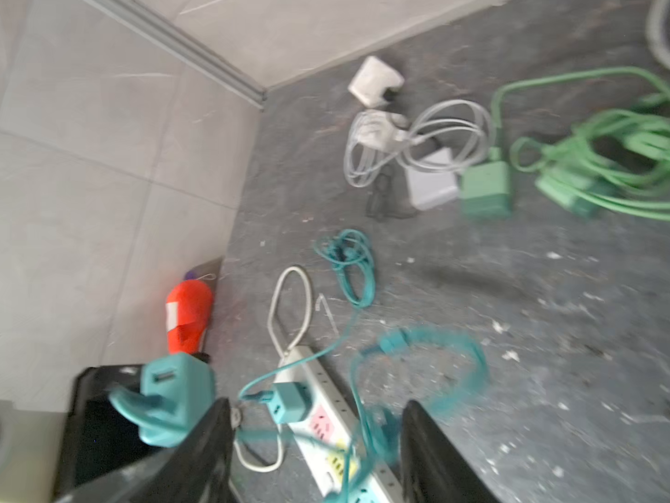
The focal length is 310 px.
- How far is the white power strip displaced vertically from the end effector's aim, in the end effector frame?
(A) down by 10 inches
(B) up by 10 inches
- (A) down by 10 inches
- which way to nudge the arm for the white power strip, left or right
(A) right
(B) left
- (A) right
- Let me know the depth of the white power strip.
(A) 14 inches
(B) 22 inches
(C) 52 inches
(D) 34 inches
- (A) 14 inches
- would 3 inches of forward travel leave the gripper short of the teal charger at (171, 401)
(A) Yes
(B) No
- (B) No
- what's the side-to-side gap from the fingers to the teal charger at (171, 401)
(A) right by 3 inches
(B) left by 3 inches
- (B) left by 3 inches
